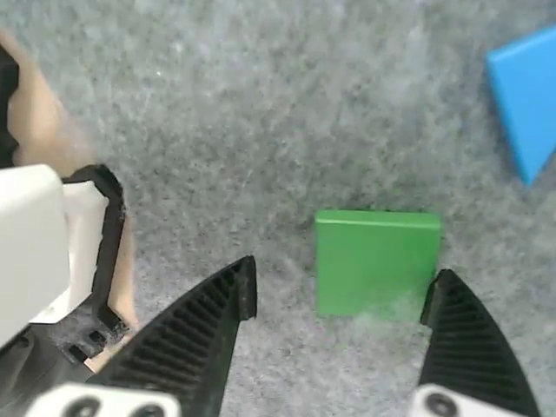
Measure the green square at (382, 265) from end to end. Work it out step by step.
Physical size ≈ 3.4 cm
Edge pixels: (316, 264), (434, 267)
Size in the image = √((434 - 316)² + (267 - 264)²) = 118 px
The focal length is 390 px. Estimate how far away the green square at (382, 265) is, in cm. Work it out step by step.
Distance from the camera = focal length · physical size / size in the image = 390 · 3.4 / 118 = 11.2 cm
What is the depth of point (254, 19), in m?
0.106
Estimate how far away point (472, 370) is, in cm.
8.3
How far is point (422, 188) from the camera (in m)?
0.117
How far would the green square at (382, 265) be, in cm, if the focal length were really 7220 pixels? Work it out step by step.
Distance from the camera = focal length · physical size / size in the image = 7220 · 3.4 / 118 = 208.0 cm
